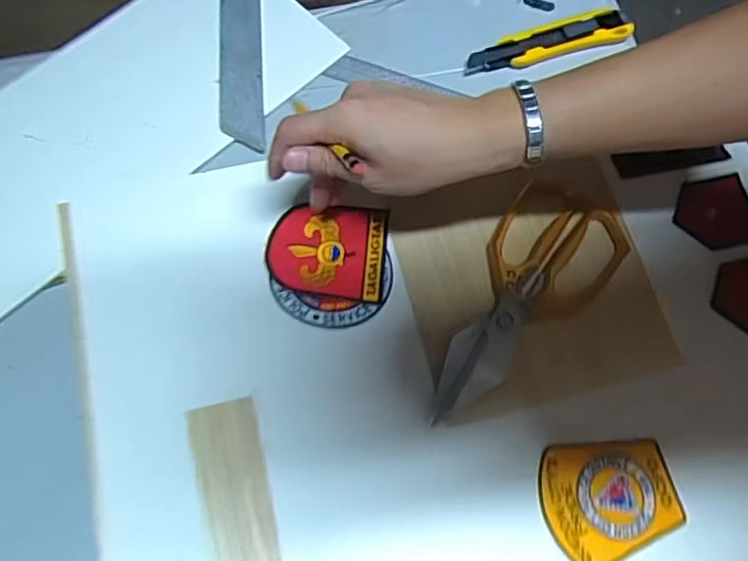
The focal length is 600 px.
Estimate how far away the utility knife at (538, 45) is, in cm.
56.9
